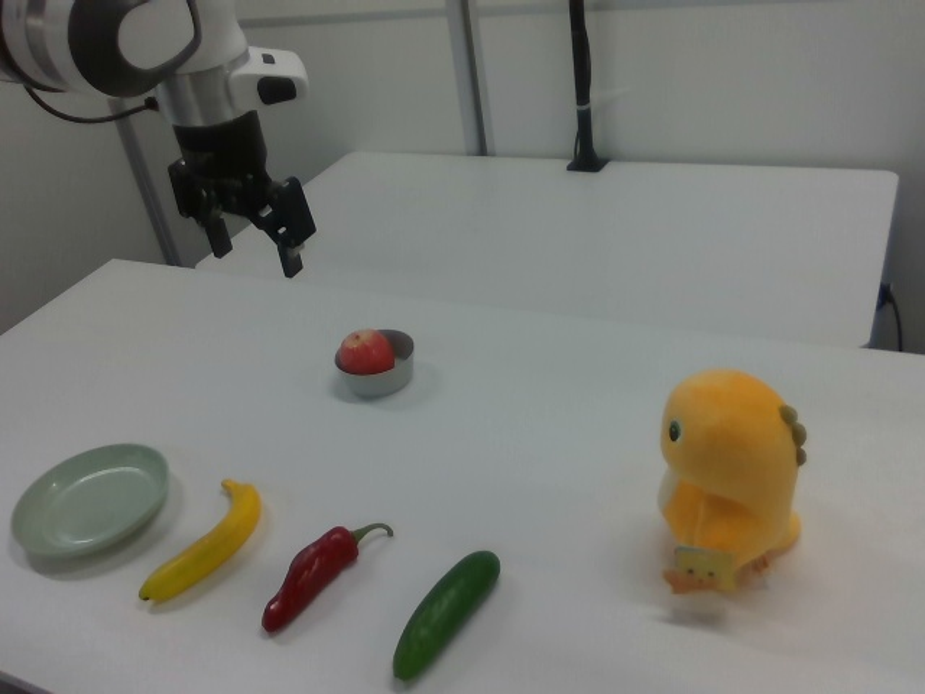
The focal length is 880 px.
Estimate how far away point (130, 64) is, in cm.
63.7
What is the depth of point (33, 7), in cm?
62.3
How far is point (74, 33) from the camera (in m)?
0.612
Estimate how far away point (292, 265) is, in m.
0.856
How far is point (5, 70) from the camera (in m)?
0.674
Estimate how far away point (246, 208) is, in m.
0.820
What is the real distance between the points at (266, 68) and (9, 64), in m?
0.197
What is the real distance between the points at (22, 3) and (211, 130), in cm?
17.9
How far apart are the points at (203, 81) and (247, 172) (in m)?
0.095
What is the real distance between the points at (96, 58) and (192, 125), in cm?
13.0
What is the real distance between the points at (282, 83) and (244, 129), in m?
0.055
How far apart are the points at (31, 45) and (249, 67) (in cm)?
17.3
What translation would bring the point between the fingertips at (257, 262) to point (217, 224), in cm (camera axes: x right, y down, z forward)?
-4.0, -3.8, -0.3
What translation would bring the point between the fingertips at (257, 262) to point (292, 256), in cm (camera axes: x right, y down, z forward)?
4.4, -0.1, -4.4
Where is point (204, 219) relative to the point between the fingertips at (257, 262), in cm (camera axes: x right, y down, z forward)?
-4.8, -4.1, -2.1
